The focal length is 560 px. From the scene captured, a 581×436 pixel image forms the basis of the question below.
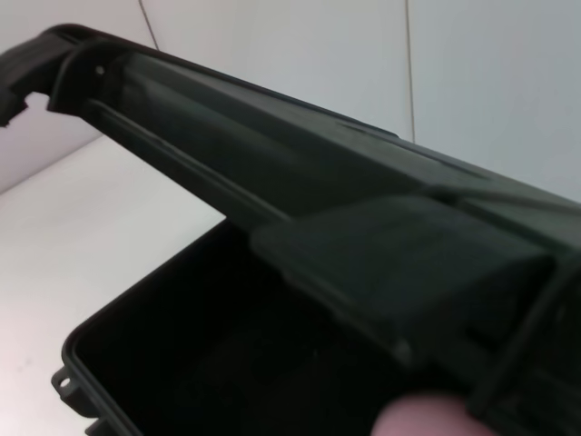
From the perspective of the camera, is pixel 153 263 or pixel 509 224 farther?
pixel 153 263

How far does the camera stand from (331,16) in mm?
498

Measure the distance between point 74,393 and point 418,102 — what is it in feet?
1.165

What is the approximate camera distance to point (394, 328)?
0.174ft

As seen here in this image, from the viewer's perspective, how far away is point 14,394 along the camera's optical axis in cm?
42.4

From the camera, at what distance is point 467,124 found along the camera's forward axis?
0.468 m

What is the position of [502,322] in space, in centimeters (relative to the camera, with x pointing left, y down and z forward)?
(-3.3, 1.6, 8.2)

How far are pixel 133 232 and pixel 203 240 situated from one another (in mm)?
195

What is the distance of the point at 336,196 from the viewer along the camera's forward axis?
0.394 ft

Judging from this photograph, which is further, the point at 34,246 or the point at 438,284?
the point at 34,246

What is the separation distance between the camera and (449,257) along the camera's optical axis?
72 millimetres

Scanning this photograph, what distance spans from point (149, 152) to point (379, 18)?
0.357m

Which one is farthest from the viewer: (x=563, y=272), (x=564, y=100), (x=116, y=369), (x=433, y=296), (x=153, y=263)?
(x=153, y=263)

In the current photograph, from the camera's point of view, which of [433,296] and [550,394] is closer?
[433,296]

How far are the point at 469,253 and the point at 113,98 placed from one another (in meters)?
0.138

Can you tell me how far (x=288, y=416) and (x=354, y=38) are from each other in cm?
31.9

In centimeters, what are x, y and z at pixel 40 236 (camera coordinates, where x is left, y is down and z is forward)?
(22.9, 2.3, 55.3)

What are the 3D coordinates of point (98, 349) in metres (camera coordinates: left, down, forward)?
(0.100, 0.077, 0.320)

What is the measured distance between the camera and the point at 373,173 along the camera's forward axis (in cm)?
11.9

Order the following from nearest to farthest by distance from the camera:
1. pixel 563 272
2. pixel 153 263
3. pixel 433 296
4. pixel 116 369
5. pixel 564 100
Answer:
pixel 433 296, pixel 563 272, pixel 116 369, pixel 564 100, pixel 153 263

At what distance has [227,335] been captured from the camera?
0.399m

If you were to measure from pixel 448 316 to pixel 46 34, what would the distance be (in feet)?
0.573

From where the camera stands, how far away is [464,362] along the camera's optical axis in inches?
3.43
